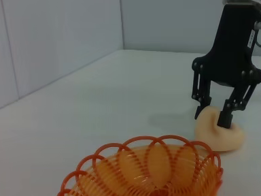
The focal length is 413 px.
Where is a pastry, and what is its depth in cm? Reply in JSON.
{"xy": [227, 137], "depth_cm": 49.1}
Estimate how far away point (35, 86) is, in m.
0.721
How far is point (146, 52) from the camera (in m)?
0.963
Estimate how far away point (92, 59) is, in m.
0.881
